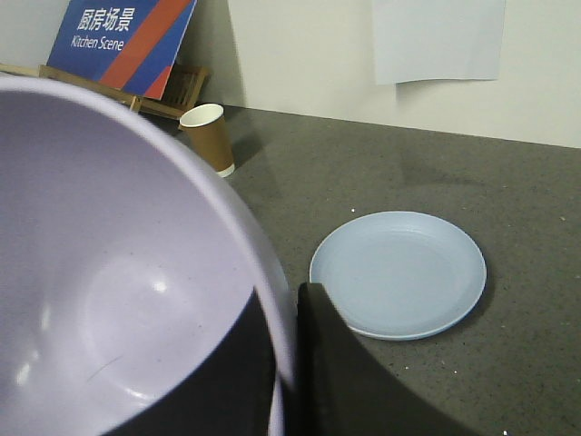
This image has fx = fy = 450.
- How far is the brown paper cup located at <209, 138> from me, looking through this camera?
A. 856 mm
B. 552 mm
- A
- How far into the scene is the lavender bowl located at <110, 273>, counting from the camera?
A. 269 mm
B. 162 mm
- B
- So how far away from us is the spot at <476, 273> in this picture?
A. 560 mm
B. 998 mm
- A
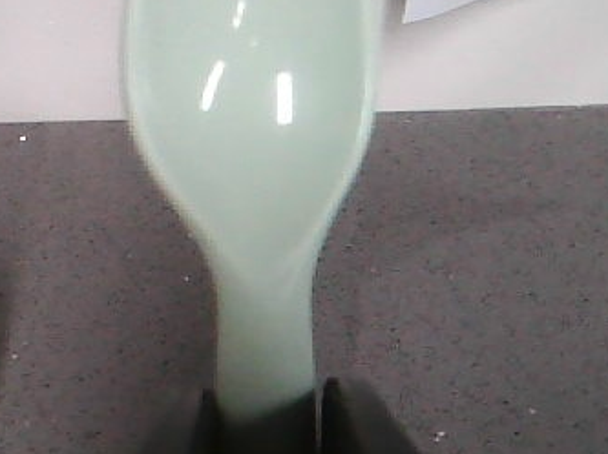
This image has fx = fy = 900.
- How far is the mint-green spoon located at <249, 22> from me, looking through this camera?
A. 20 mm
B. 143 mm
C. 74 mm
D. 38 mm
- B
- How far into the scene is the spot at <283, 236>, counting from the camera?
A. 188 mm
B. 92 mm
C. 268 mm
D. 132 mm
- D
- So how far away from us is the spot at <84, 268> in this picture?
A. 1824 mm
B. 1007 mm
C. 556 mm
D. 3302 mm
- C
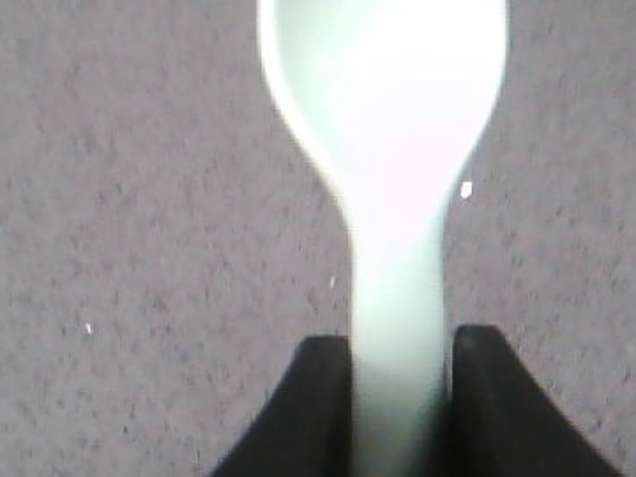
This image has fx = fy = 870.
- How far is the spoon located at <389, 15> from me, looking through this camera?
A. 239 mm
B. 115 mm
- B
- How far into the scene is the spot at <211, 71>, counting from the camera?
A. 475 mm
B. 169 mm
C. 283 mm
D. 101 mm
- A
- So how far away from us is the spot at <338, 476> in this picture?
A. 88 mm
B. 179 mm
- A
